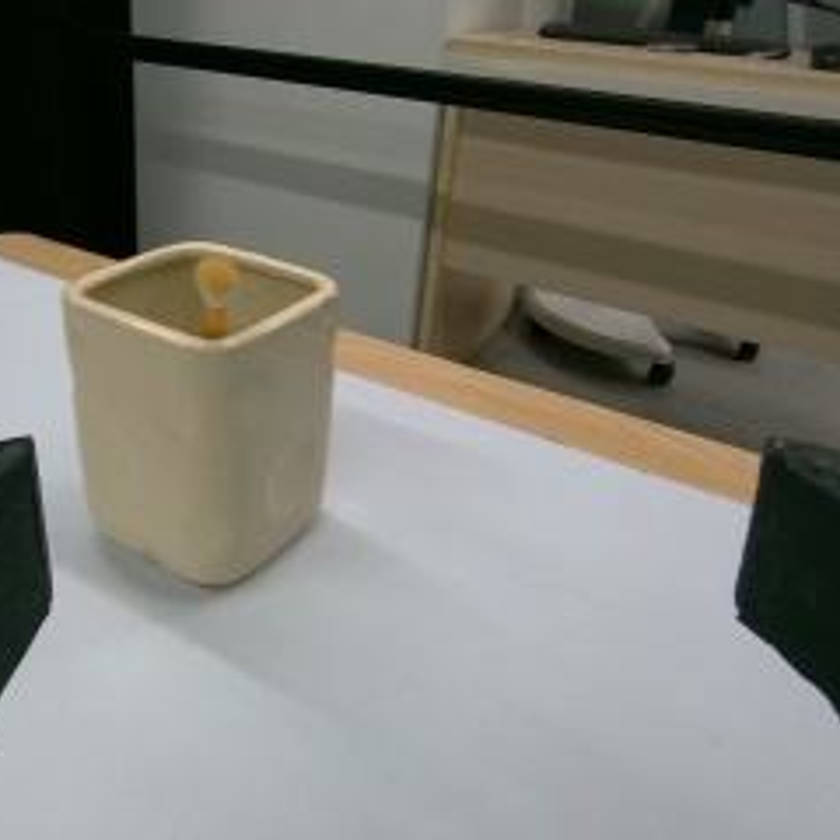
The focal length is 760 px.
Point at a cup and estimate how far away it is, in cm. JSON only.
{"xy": [197, 411], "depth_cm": 24.4}
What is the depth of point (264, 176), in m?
1.634
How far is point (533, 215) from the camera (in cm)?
139.2
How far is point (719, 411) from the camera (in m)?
1.745
